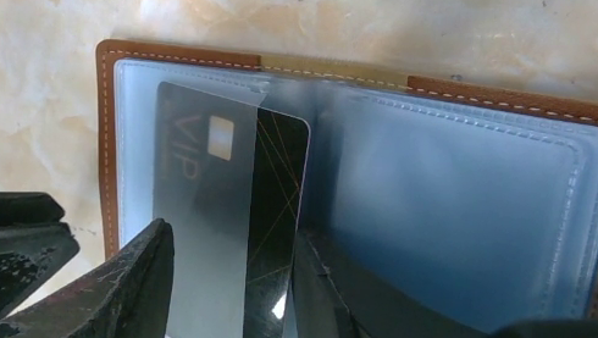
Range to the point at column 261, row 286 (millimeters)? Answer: The point at column 261, row 286 sits about 144 mm away.
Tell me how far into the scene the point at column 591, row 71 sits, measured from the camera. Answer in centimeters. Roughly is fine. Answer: I'd say 12 cm.
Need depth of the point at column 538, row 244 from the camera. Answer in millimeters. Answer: 109 mm or so.
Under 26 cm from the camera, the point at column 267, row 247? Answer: Yes.
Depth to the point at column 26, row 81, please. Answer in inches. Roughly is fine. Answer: It's roughly 8 in from the lens.
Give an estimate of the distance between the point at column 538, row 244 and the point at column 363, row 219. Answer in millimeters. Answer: approx 38 mm
